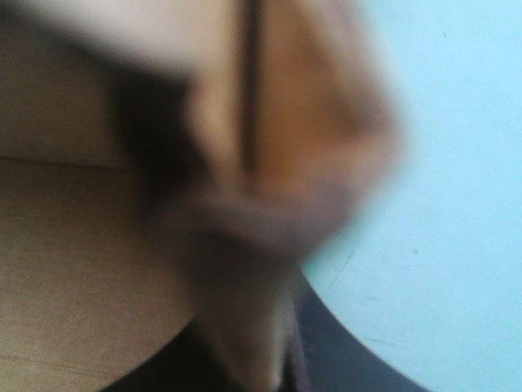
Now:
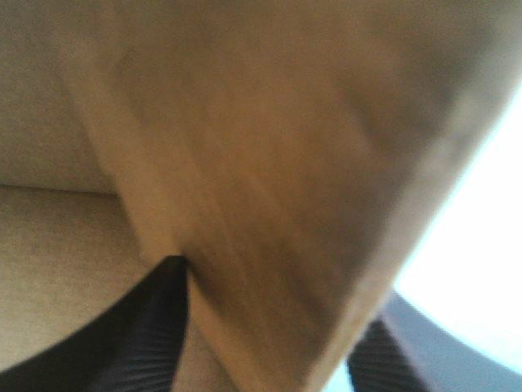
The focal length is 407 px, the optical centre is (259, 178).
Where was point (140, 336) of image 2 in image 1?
on the gripper
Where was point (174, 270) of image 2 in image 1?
on the gripper
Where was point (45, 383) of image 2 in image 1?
on the gripper
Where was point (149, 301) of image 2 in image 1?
on the gripper
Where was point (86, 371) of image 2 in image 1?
on the gripper
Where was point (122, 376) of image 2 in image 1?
on the gripper
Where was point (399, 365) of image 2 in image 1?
on the gripper
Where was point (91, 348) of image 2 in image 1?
on the gripper
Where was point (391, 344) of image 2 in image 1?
on the gripper
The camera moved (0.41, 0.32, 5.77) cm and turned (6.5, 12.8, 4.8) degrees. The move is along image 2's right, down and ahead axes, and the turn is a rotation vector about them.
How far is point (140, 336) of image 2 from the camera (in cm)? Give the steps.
Same point in image 1: it moves with the camera, so can't triangulate
Depth by eye: about 7.9 cm
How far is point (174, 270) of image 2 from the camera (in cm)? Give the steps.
Same point in image 1: it moves with the camera, so can't triangulate
Depth by eye: about 10.6 cm
